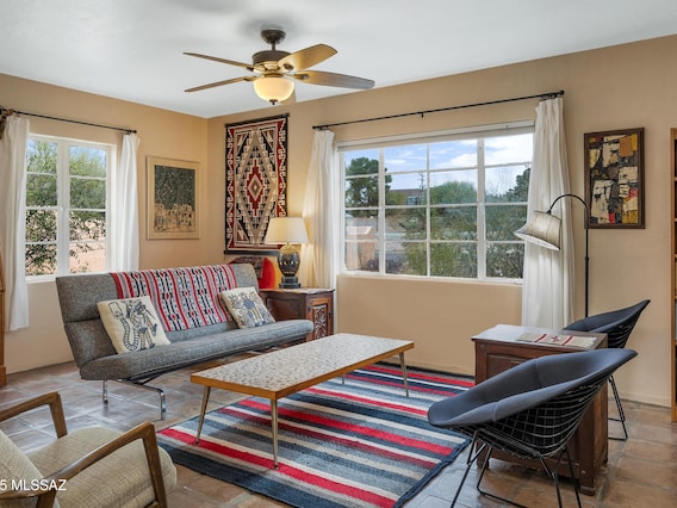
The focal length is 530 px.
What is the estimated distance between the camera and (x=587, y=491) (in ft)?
7.94

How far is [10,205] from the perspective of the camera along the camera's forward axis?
4531 mm

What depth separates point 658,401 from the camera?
372cm

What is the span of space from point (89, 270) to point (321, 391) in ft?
9.41

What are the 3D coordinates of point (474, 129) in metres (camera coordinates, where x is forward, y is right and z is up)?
(4.53, 1.18, 1.08)

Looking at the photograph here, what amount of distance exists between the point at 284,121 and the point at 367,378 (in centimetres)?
293

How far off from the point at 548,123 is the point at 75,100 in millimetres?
4329

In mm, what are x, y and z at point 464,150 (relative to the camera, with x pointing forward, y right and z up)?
(4661, 1120, 918)

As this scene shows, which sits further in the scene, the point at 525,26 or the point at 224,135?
the point at 224,135

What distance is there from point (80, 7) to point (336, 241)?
2.95 m

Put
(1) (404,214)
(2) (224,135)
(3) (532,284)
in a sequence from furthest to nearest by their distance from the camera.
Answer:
(2) (224,135)
(1) (404,214)
(3) (532,284)

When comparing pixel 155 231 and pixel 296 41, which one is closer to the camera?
pixel 296 41

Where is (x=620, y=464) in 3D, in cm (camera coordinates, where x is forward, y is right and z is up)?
(276, 149, -111)

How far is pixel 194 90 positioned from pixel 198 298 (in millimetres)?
1724

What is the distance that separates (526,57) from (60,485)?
415 centimetres

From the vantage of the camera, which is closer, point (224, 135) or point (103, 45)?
point (103, 45)

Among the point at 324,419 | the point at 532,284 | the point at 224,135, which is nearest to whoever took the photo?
the point at 324,419

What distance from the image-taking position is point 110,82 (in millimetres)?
4873

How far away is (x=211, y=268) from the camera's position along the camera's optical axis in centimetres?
478

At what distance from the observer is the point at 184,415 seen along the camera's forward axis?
353 centimetres

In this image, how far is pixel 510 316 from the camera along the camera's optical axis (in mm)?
4317

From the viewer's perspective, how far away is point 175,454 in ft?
9.51

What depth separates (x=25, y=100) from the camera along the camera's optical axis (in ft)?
15.6
